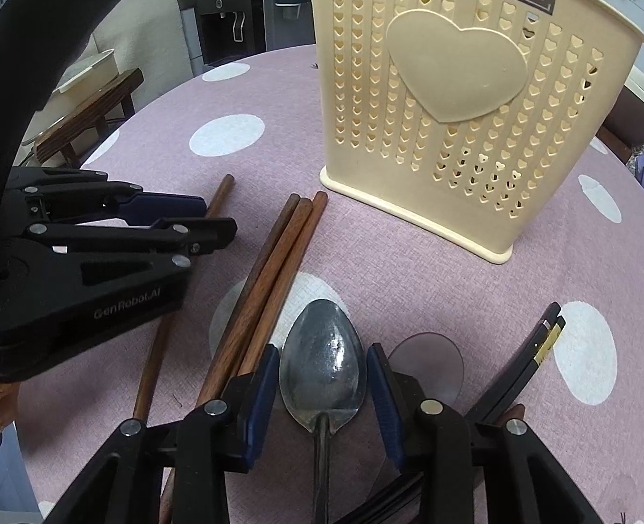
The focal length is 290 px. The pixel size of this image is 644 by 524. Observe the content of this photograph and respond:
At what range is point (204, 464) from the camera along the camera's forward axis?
52 mm

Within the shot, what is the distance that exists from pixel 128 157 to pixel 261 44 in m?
0.676

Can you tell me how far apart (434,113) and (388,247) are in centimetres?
7.7

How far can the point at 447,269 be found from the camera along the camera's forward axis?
0.497 ft

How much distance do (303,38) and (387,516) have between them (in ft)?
3.436

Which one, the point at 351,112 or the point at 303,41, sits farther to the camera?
the point at 303,41

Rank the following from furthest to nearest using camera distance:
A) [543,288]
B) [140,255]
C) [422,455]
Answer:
[543,288], [140,255], [422,455]

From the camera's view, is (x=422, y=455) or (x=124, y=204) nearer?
(x=422, y=455)

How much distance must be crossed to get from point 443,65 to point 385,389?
4.85 inches

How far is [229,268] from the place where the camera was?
15.4cm

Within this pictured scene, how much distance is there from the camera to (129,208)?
12.3cm

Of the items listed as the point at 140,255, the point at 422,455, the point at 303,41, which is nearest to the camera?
the point at 422,455

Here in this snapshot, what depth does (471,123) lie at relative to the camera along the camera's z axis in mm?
105

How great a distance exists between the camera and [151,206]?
0.134 metres

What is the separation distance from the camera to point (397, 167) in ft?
0.488

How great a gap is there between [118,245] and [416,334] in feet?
0.427

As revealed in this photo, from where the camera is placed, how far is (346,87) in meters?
0.125

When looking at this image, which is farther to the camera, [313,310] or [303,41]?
[303,41]

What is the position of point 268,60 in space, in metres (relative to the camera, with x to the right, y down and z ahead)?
(-0.078, -0.297, 0.353)

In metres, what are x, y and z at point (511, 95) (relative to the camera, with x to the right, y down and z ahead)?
(0.073, -0.066, 0.082)

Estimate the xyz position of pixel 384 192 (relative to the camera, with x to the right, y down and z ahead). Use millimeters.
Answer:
(37, -41, 168)

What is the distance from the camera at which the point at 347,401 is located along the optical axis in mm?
108

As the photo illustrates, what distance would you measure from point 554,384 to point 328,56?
204 millimetres
